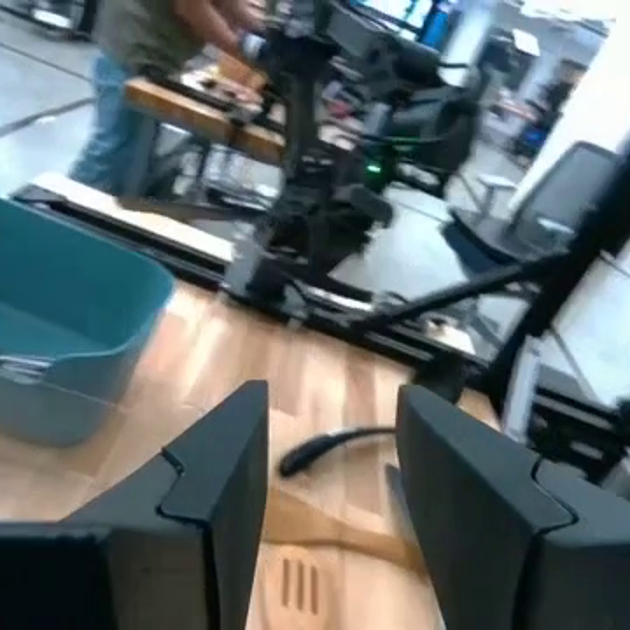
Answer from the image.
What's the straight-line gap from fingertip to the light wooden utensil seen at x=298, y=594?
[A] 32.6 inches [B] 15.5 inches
[B]
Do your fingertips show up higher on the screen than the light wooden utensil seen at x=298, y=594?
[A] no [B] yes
[B]
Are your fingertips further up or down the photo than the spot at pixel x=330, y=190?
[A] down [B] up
[A]
